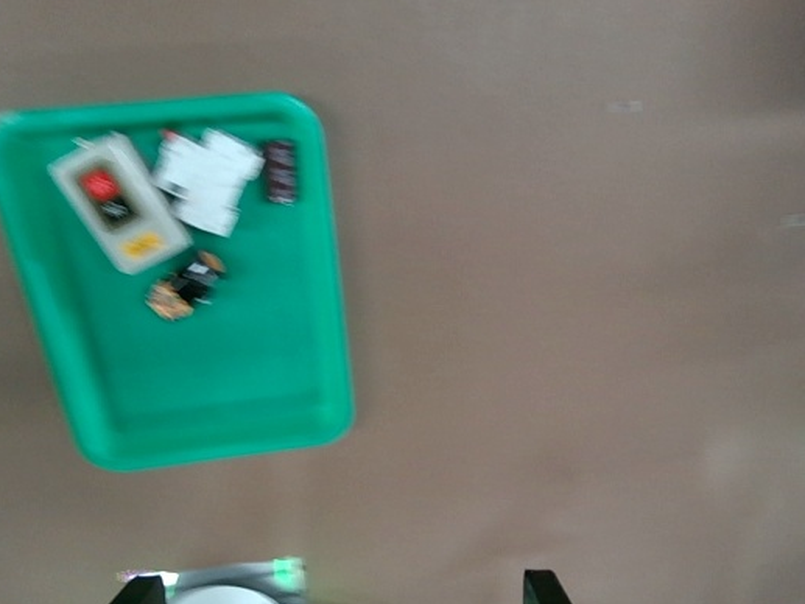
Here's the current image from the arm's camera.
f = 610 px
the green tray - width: 26.6 centimeters
